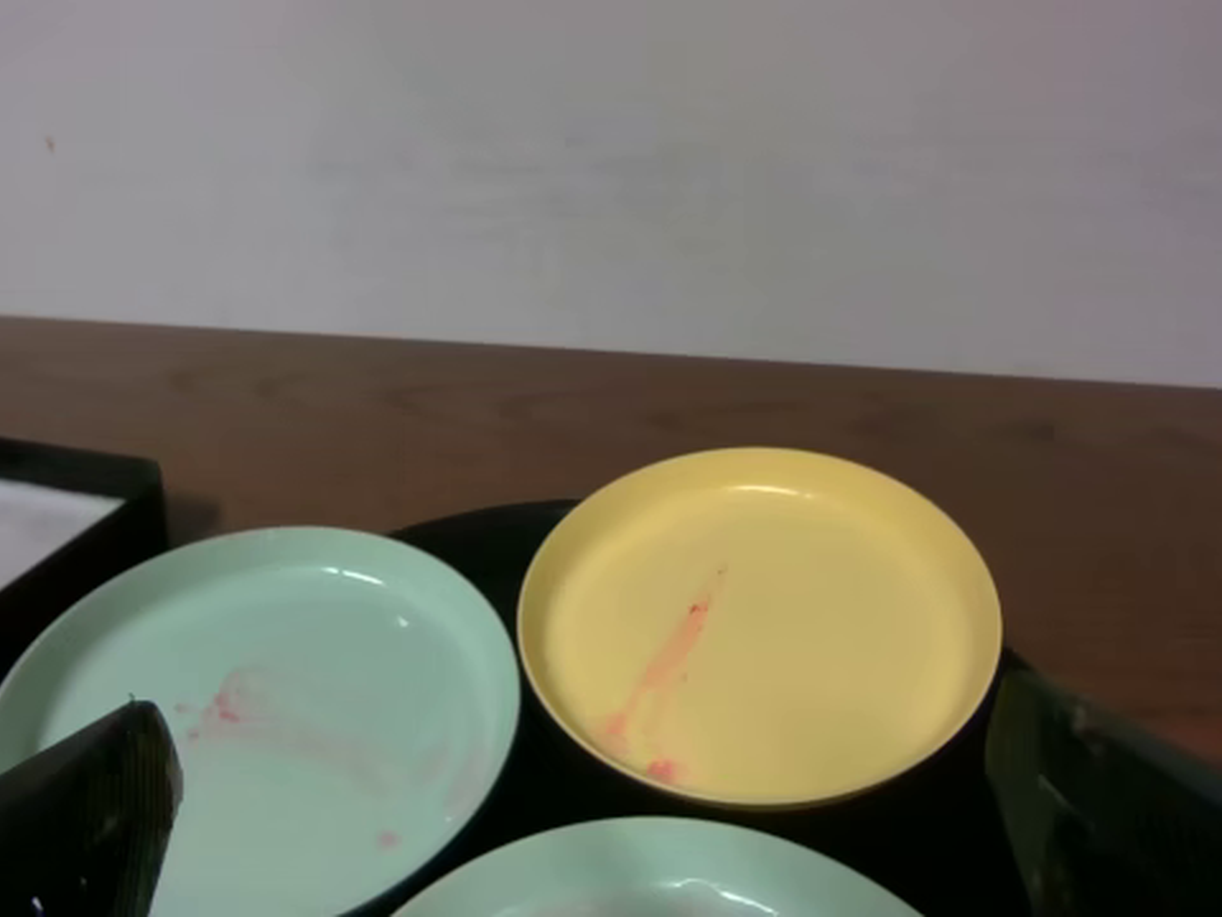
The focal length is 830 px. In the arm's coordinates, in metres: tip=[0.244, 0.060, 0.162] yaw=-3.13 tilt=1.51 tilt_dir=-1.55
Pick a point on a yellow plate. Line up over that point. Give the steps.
Yellow plate: at (762, 620)
Spot straight below the gripper: below the image
Gap right in the image ~ 0.070 m
Gap up in the image ~ 0.198 m
Image right, in the arm's axes = (cos(yaw), sin(yaw)) = (cos(-3.13), sin(-3.13)) = (-1.000, -0.012)
Image up, in the arm's axes = (-sin(yaw), cos(yaw)) = (0.012, -1.000)
Move = gap right * image right + gap up * image up = 0.070 * (-1.000, -0.012) + 0.198 * (0.012, -1.000) = (-0.068, -0.199) m
Target = tip + move = (0.244, 0.060) + (-0.068, -0.199) = (0.176, -0.139) m
Distance to move = sqrt((-0.068)**2 + (-0.199)**2) = 0.210 m
Lined up before the move (within 0.02 m)? 0.210 >= 0.02, so no
